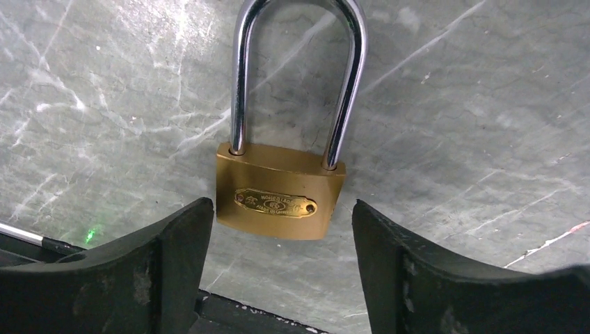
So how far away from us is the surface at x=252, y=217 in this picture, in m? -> Its depth is about 0.145 m.
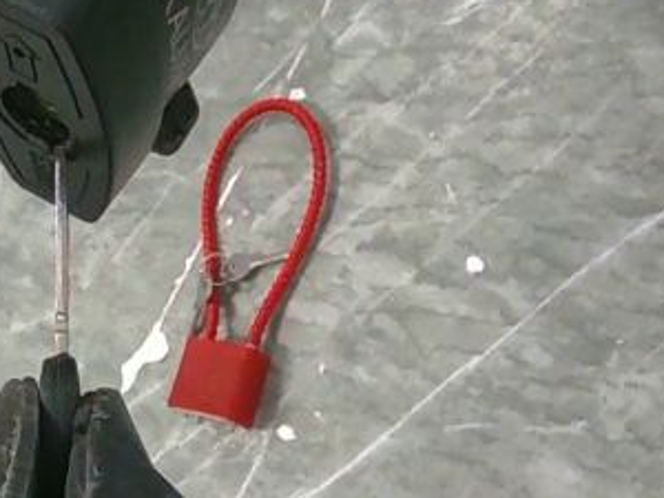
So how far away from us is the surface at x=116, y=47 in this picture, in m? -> Its depth is about 0.136 m.
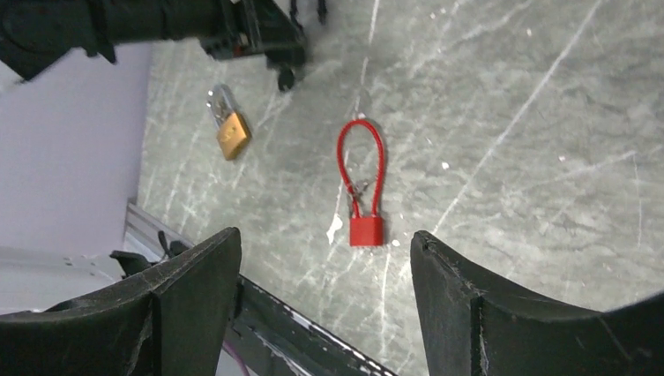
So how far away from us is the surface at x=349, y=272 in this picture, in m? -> Its depth is about 0.435 m.
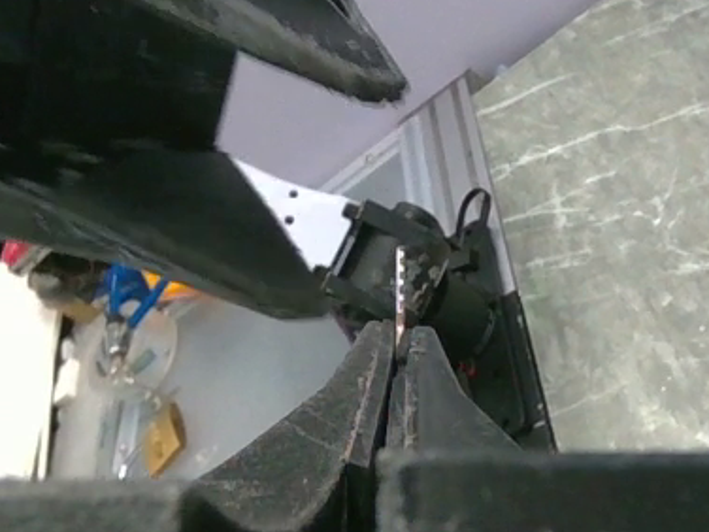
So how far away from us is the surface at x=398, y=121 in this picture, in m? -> Its depth is about 0.848 m.
